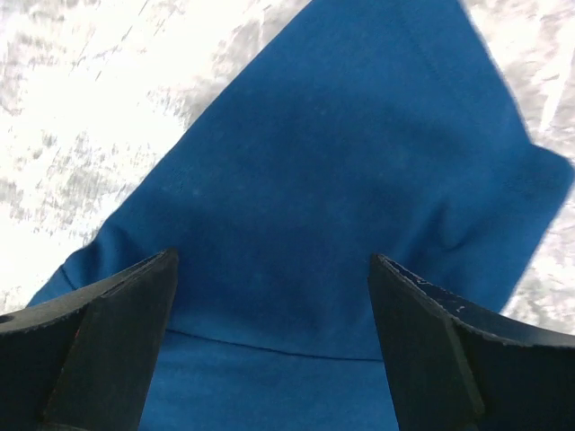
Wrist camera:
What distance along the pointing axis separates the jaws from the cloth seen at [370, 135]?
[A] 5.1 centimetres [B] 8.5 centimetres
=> A
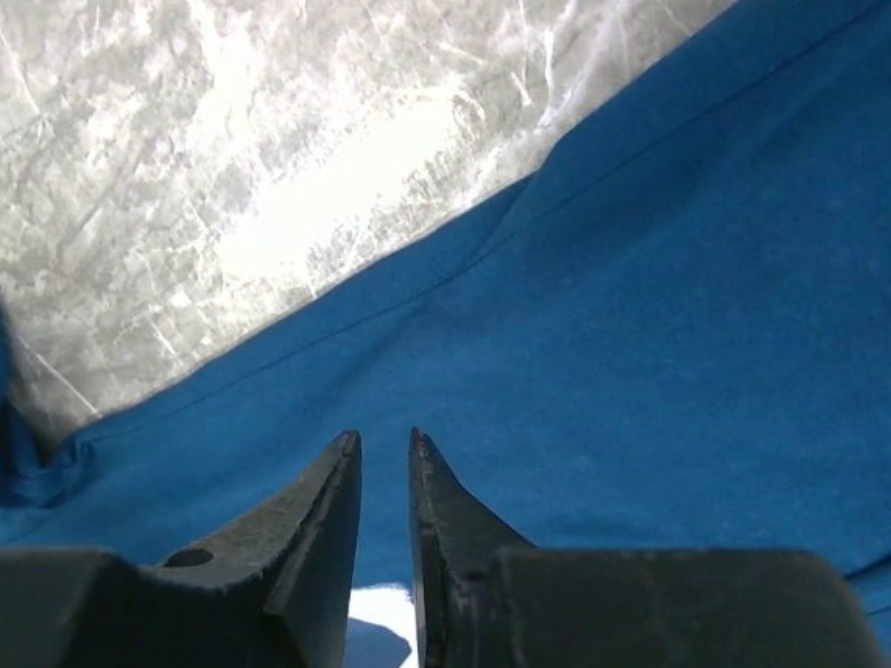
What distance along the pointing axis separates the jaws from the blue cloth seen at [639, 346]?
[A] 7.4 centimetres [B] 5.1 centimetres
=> B
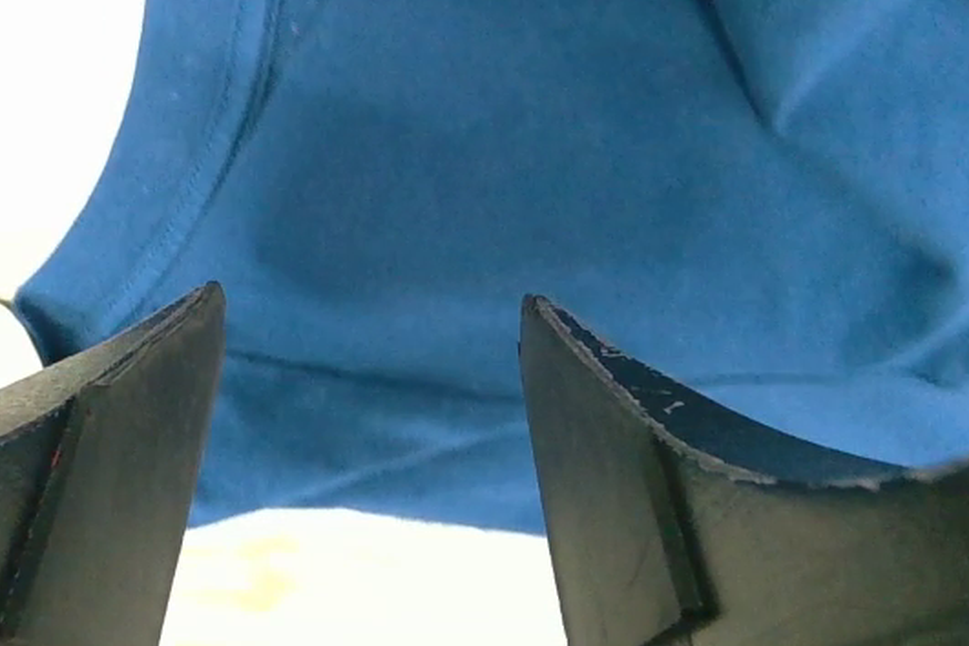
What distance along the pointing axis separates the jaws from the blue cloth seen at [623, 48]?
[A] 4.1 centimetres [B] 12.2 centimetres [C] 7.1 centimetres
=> A
